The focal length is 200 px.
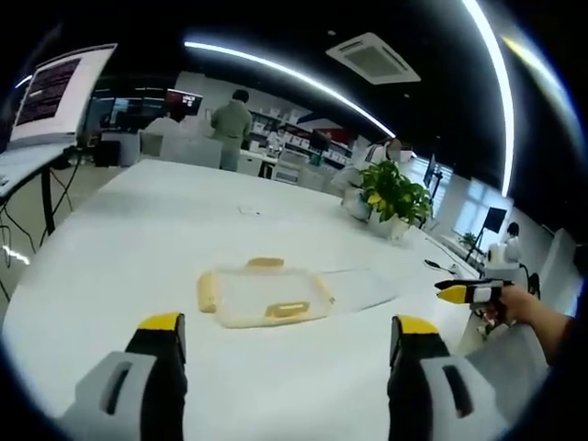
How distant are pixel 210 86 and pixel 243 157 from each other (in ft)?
10.803

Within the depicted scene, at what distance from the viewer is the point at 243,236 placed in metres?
0.412

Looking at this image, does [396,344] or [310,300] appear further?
[310,300]

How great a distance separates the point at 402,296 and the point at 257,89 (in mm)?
6073

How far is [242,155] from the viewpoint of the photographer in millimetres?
2808

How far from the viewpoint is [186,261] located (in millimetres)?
272

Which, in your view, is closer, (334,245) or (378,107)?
(334,245)

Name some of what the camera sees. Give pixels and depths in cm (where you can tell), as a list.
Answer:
- clear plastic food container [262,296]
- stand [493,220]
- potted plant [393,197]: 72.4 cm
- white table [138,239]: 26.2 cm
- clear flat lid [359,284]

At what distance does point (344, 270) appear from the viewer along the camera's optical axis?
418mm

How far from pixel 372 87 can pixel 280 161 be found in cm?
241.9

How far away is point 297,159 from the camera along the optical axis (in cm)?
288.7

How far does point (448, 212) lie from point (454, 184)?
0.834m

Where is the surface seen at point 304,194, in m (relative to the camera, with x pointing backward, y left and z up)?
(-1.076, -0.076, 0.187)

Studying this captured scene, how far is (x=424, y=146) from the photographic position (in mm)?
3991

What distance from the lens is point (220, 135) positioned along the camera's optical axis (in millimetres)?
2048

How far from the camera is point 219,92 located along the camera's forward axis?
13.486 feet

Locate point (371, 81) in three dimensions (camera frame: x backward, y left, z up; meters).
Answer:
(-2.230, -1.285, 2.329)

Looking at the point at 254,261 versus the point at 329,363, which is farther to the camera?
the point at 254,261
